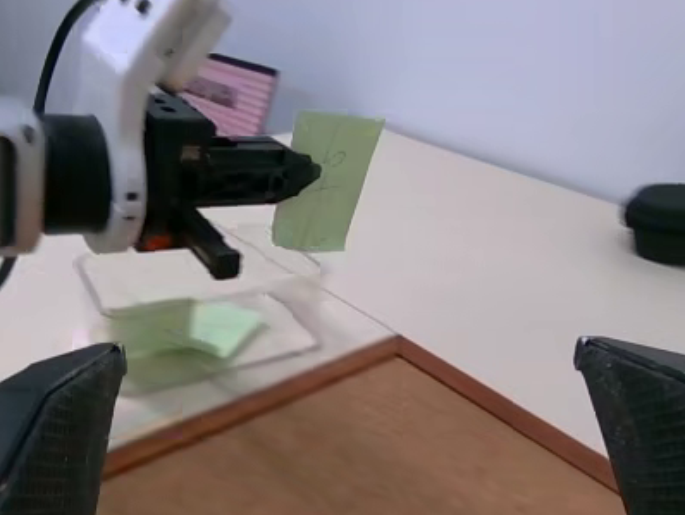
Now find how far the green note at pixel (327, 181) is from the pale-green slip at pixel (186, 329).
Answer:
0.137 m.
What's the camera depth reading for the green note at pixel (327, 181)?
Answer:
0.354 m.
I'd like the distance from the camera to the pale-green slip at pixel (186, 329).
Answer:
0.416 m.
Is point (348, 307) farther from the camera than point (162, 104)?
Answer:
Yes.
Give the depth of point (136, 76) relative to the camera.
Answer:
0.238 m.
How far away does point (408, 310) sit from the point where this was shot?
Answer:
0.504 m.
Camera distance of point (105, 21)?
Answer:
0.246 m.
If I'm looking through this camera, how far away is point (109, 209)?
Answer:
0.256 m.
